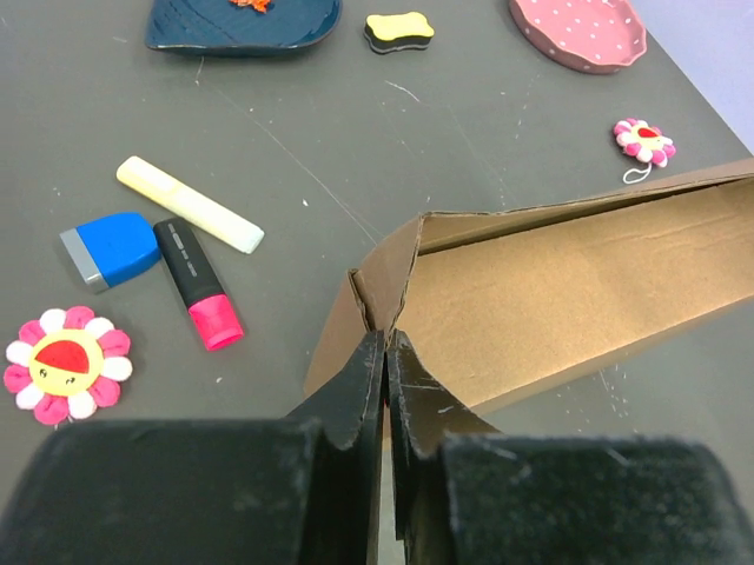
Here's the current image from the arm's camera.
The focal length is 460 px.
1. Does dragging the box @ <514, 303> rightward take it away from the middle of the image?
yes
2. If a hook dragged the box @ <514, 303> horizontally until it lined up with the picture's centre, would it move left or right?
left
